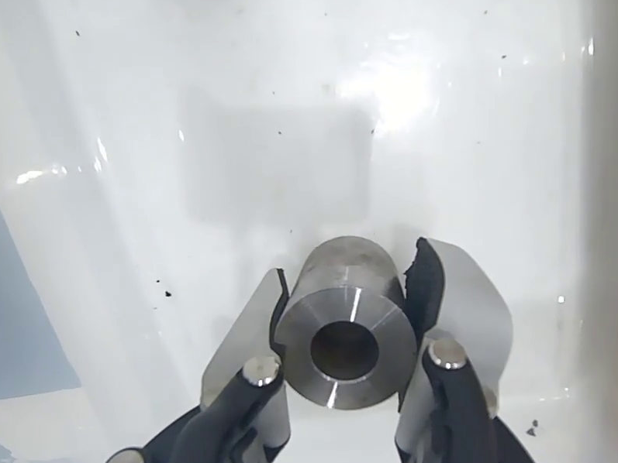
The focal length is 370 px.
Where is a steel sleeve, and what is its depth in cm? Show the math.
Location: (345, 344)
Endpoints: (279, 341), (402, 309)
Apparent size = √((402 − 279)² + (341 − 309)²) = 127 px
Actual size ≈ 3.3 cm
Distance from the camera = focal length × actual size ÷ apparent size = 370 × 3.3 ÷ 127 = 9.6 cm
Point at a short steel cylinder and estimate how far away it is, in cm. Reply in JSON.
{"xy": [349, 291], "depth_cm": 9.3}
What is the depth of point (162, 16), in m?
0.113
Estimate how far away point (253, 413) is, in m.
0.080
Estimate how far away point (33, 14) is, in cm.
11.3
